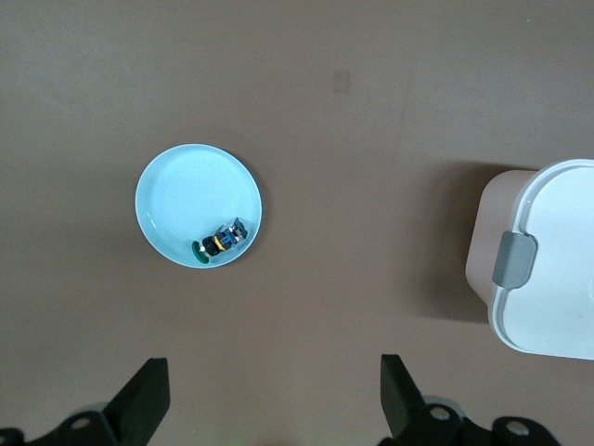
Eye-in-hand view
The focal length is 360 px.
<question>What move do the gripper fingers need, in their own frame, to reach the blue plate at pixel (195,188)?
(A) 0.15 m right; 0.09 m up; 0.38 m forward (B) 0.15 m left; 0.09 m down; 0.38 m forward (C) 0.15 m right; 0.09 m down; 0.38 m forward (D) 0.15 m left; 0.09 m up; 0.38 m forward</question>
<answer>(D)</answer>
